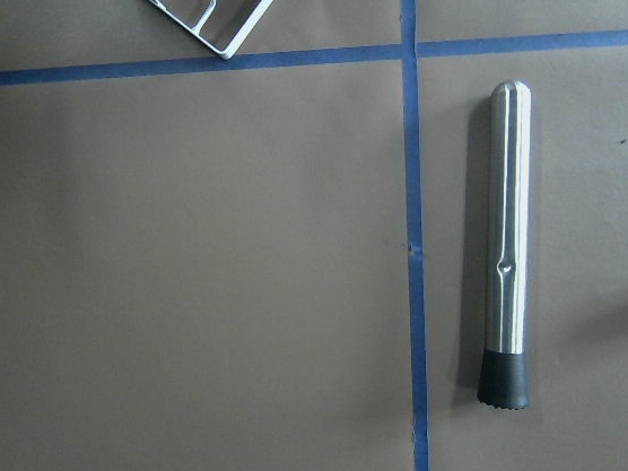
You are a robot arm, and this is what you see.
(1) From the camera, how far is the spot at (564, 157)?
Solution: 353mm.
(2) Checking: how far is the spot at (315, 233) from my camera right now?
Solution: 364mm.
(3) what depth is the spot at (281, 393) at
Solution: 372mm.
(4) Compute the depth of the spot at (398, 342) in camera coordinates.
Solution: 366mm.
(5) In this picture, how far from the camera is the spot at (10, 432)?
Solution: 384mm.
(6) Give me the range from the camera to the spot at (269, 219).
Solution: 365mm.
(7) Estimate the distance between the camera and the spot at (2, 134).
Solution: 371mm.
